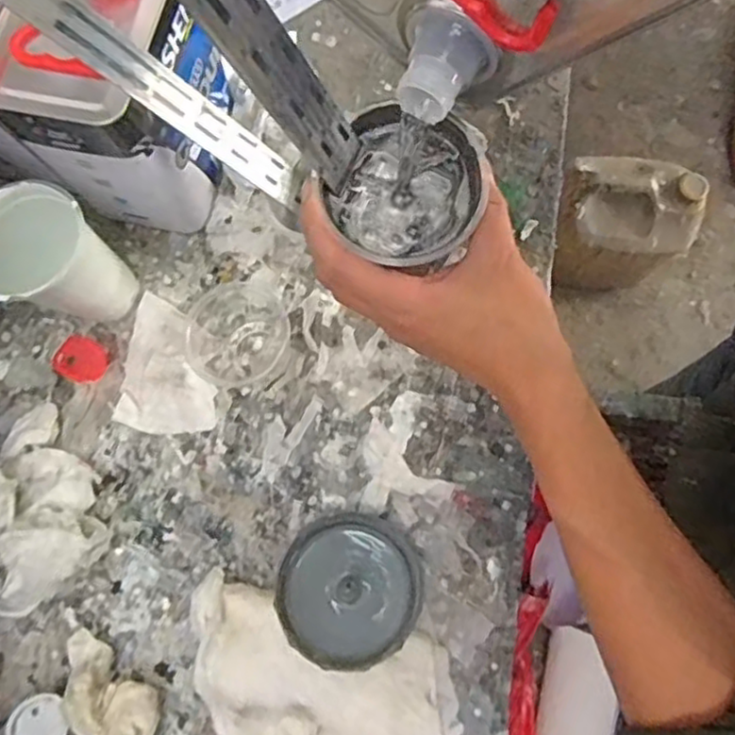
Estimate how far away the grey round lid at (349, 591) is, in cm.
50.0
